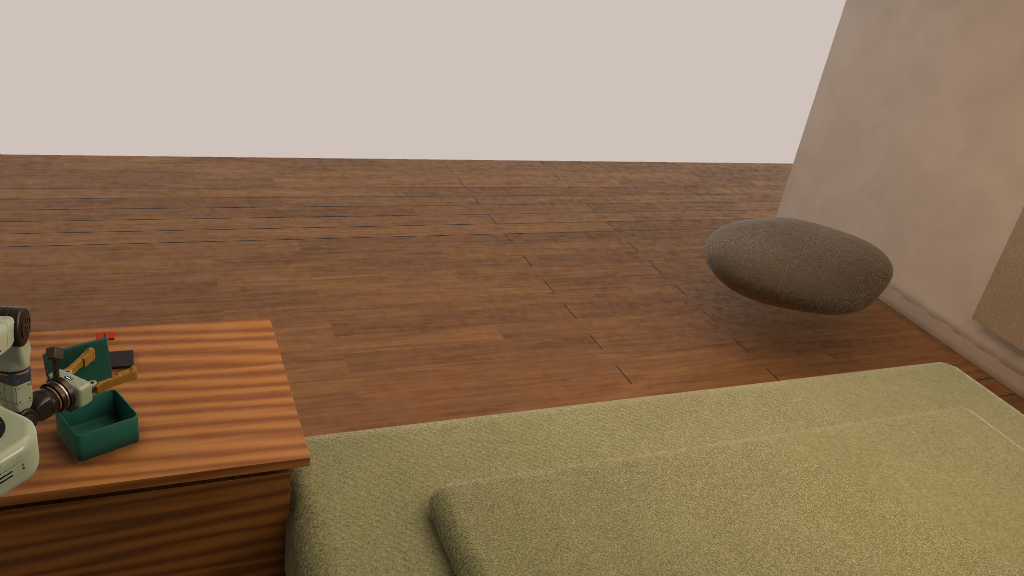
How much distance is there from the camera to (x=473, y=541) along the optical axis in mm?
1840

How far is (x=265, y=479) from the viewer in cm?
192.2

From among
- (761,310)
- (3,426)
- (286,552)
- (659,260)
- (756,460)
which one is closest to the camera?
(3,426)

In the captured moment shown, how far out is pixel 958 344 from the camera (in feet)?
14.948

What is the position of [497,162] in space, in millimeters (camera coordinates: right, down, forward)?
(-103, -896, 6092)

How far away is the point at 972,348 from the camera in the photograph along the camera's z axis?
176.41 inches

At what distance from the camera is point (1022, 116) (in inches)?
165.30

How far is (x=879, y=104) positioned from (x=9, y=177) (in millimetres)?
4920

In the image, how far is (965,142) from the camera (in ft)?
14.738

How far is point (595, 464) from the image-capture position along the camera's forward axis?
84.18 inches

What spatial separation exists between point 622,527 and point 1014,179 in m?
3.400

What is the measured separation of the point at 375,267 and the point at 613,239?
155.6cm

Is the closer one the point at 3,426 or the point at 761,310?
the point at 3,426

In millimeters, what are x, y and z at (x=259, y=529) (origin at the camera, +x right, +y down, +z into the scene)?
(-588, 562, 1987)

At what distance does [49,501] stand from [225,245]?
272.3 centimetres

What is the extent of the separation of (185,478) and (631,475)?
3.402 feet

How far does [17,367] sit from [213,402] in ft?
1.704

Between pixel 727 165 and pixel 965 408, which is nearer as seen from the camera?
pixel 965 408

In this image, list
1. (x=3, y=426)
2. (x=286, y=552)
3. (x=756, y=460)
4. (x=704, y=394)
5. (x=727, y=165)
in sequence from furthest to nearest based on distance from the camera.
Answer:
(x=727, y=165), (x=704, y=394), (x=756, y=460), (x=286, y=552), (x=3, y=426)

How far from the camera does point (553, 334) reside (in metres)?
4.070

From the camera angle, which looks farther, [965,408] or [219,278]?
[219,278]

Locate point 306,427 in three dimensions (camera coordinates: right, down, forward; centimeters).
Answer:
(-76.5, 52.0, 318.0)

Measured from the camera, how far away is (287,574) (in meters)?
2.033
